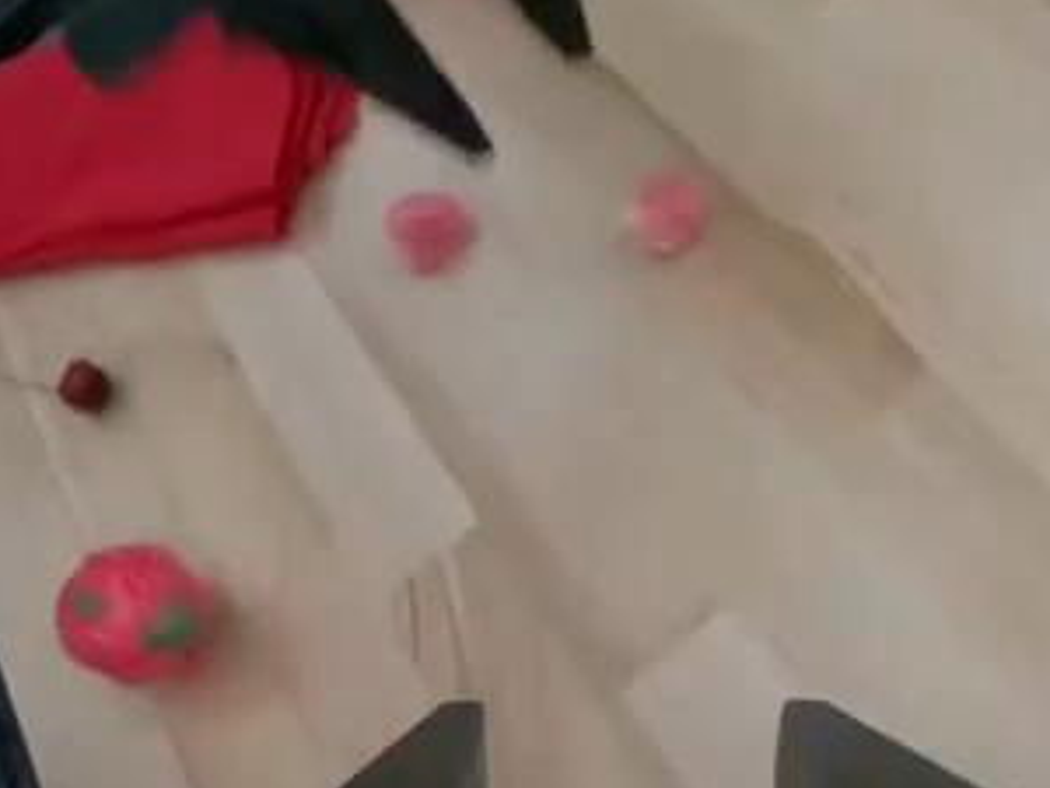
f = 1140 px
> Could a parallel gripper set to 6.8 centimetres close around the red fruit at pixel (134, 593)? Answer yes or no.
yes
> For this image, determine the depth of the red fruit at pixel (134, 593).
about 38.1 centimetres
